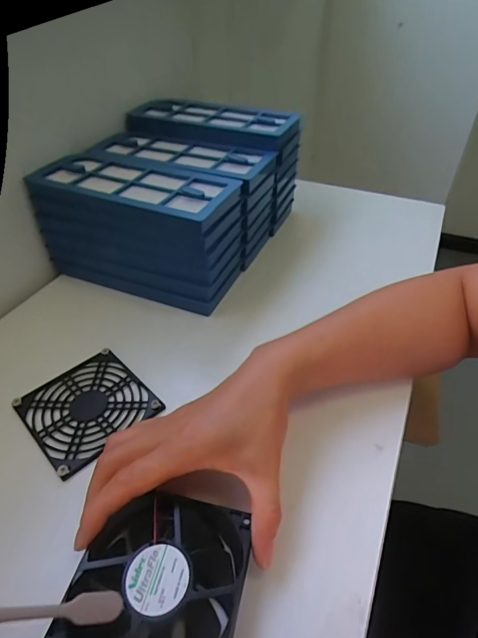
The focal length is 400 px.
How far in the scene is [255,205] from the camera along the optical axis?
48.3cm

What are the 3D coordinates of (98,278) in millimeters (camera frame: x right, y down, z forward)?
(-158, -45, 449)

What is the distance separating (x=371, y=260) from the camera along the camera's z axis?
701 mm

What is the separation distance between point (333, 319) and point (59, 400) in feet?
0.79

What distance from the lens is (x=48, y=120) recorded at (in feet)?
2.38

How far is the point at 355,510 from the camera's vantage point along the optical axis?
0.28 meters

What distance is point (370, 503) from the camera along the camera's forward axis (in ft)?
0.93

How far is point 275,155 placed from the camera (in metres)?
0.46

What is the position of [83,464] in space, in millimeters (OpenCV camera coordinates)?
(-115, 107, 296)

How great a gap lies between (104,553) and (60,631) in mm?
42

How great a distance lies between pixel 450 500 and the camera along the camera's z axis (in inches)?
21.61

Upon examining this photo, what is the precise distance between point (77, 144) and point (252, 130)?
0.45 meters

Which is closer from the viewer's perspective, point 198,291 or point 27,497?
point 27,497

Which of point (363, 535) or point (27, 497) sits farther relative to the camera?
point (27, 497)

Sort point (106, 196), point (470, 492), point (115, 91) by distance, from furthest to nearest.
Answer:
point (115, 91) → point (470, 492) → point (106, 196)

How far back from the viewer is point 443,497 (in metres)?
0.55

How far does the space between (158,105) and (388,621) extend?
645 millimetres

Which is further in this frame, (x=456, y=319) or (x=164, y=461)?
(x=456, y=319)

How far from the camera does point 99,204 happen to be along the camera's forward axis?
1.245ft

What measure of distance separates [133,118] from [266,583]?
49.7cm

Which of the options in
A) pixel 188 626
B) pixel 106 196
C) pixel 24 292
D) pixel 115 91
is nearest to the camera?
pixel 188 626

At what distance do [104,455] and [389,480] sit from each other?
203 millimetres

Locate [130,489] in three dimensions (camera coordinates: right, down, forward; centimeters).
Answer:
(-6.4, 10.2, 23.8)
